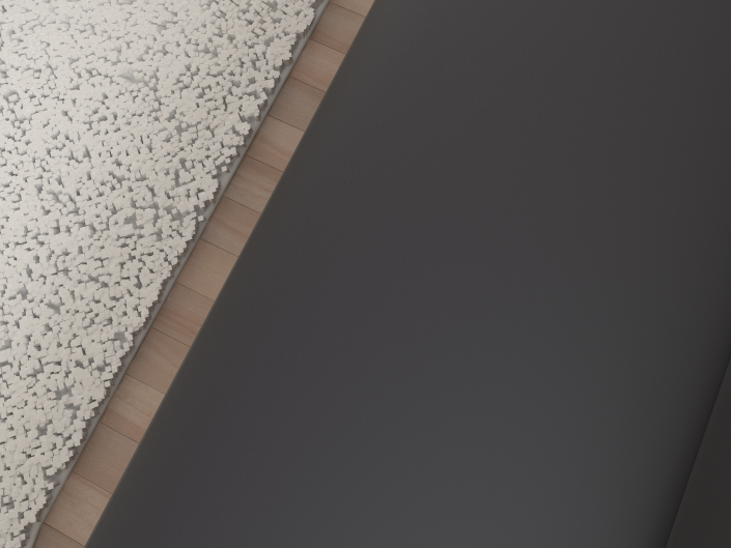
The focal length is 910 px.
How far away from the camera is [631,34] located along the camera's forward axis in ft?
3.79

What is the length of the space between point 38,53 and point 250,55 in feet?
1.32

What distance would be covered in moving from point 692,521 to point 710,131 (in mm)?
451

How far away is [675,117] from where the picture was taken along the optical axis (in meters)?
1.13

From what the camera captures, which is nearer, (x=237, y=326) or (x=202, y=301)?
(x=237, y=326)

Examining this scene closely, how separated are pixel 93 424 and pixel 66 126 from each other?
520mm

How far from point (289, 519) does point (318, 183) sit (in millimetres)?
385

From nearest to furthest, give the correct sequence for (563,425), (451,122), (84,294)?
(563,425) → (451,122) → (84,294)

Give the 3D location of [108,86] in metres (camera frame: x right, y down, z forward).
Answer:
(-0.47, -0.34, 1.63)

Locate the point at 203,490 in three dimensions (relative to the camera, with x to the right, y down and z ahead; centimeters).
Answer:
(-18, 24, 107)

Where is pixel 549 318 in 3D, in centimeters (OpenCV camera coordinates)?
(21, 5, 109)

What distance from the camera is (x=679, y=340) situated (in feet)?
3.56

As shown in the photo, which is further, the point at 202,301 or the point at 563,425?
the point at 202,301

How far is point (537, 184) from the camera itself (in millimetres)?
1121

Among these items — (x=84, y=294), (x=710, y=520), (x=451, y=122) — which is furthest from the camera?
(x=84, y=294)

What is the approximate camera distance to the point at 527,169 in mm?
1125

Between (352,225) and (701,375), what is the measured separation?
0.43m

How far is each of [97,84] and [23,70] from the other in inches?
5.9

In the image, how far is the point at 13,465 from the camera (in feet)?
4.98

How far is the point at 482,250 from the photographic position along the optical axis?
1109 millimetres

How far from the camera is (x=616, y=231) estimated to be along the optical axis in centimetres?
111

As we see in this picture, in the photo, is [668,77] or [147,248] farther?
[147,248]

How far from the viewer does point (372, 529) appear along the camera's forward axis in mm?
1057
